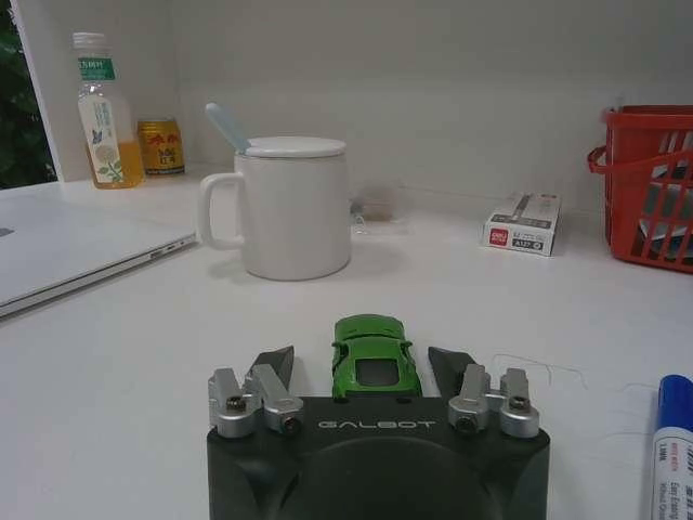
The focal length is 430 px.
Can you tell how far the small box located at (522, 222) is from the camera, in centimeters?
37.3 cm.

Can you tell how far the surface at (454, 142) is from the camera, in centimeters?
54.6 cm.

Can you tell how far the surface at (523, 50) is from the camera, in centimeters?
47.2 cm.

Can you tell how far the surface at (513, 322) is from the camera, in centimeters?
26.1 cm.

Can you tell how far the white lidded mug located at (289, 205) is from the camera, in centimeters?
29.7 cm.

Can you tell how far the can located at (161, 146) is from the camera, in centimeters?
65.8 cm.

